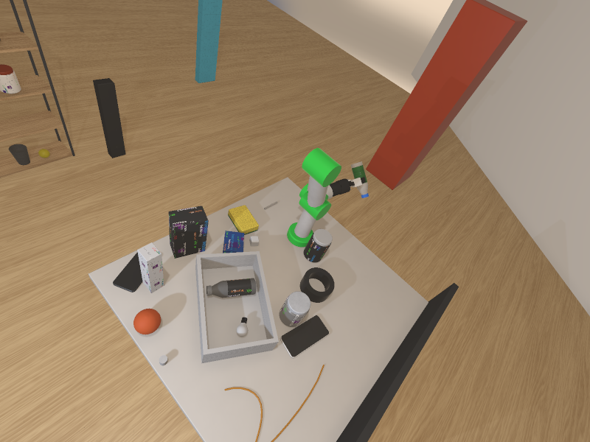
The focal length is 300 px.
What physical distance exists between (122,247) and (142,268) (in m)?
1.036

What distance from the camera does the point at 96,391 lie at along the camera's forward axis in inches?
50.00

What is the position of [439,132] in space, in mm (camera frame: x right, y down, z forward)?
(1214, -738, 2537)

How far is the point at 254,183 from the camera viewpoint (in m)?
2.344

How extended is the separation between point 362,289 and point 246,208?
536 millimetres

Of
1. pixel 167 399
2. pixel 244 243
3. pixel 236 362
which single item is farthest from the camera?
pixel 167 399

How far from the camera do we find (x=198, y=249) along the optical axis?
3.320 feet

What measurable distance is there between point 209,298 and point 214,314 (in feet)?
0.173

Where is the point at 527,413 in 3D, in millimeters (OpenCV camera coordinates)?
(1353, 1122, 1761)

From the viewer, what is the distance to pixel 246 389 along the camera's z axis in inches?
31.63

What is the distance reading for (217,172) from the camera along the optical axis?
7.576 feet

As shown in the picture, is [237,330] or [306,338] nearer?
[237,330]

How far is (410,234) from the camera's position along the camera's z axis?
8.140 feet

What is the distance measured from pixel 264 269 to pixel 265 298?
0.161 m

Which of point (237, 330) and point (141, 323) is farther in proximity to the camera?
point (237, 330)

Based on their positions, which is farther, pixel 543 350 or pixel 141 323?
pixel 543 350

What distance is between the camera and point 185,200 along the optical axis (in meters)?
2.046

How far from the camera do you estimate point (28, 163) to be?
6.111ft

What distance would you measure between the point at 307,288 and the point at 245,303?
20.5cm

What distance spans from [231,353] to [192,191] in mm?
1521

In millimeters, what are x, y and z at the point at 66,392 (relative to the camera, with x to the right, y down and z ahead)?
(-936, 703, 1241)

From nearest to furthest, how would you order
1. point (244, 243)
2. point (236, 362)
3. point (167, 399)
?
point (236, 362), point (244, 243), point (167, 399)

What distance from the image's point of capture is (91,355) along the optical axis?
1.344 m
